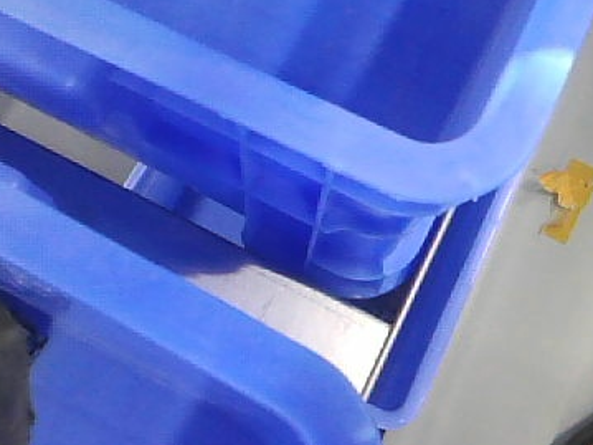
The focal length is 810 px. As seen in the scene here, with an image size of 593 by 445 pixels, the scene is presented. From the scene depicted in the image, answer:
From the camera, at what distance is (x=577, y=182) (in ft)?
4.230

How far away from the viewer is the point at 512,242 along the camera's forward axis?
1.289 meters

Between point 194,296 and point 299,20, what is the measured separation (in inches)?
9.66

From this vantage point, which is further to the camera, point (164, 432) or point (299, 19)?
point (299, 19)

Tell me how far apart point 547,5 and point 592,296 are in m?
1.128

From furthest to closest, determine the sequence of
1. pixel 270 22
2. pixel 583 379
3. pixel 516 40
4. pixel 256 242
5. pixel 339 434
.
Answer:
pixel 583 379
pixel 270 22
pixel 256 242
pixel 516 40
pixel 339 434

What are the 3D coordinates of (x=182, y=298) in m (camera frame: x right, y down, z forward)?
(-0.026, 0.017, 0.185)

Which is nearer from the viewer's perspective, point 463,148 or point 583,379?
point 463,148

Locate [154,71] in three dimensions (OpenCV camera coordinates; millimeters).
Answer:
(-35, -37, 202)

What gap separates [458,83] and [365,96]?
1.81 inches

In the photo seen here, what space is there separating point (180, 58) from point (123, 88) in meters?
0.038

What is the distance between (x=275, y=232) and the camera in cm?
30.6

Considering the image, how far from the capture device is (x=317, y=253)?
309 millimetres

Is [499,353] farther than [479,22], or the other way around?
[499,353]

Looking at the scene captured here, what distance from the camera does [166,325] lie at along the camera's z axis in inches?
7.22

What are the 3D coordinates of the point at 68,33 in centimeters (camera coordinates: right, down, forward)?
(-5.7, -4.7, 20.3)

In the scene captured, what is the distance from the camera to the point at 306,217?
0.269 meters

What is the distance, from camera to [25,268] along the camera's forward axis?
185mm

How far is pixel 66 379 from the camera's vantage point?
33.2 centimetres

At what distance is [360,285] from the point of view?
330mm

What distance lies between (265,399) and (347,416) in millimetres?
18

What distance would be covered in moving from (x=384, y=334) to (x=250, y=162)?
0.388 feet

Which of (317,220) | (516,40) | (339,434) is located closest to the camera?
(339,434)
